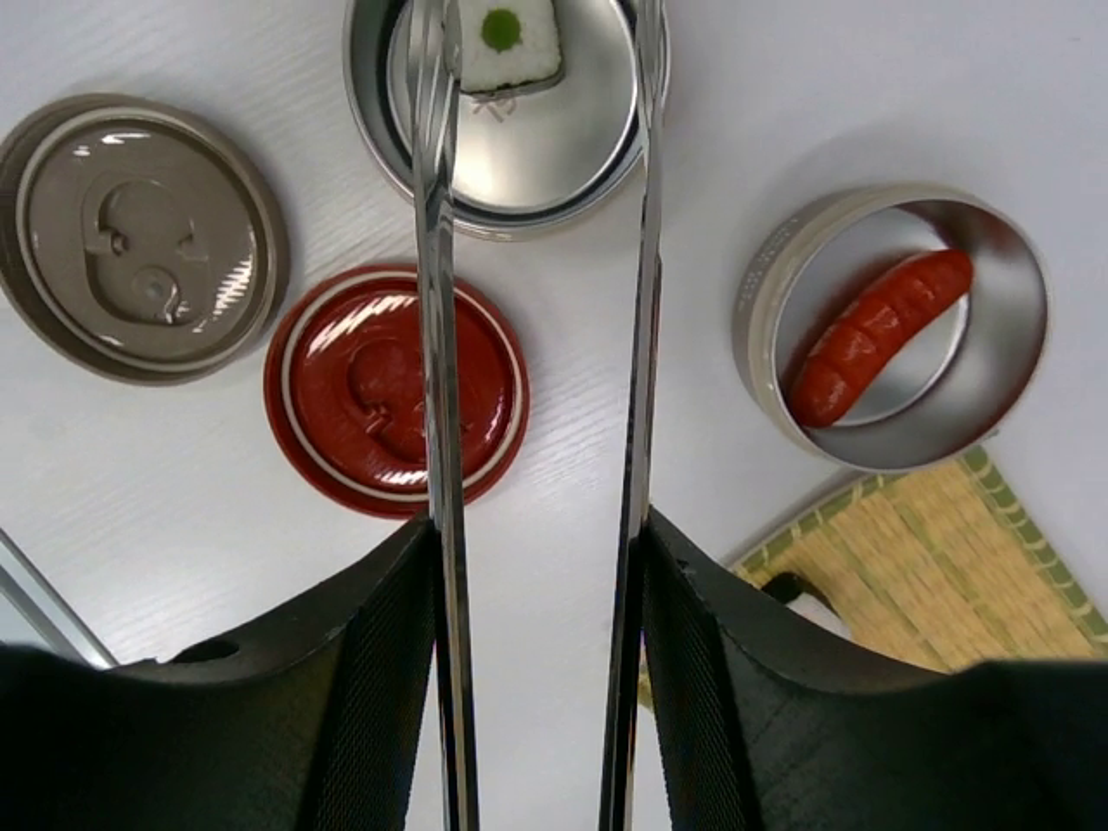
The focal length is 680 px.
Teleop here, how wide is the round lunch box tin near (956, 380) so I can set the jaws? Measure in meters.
~0.121 meters

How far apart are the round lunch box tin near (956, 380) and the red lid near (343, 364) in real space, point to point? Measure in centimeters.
~27.6 centimeters

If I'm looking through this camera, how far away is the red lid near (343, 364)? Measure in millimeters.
~302 millimeters

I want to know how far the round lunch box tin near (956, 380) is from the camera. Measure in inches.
~12.0 inches

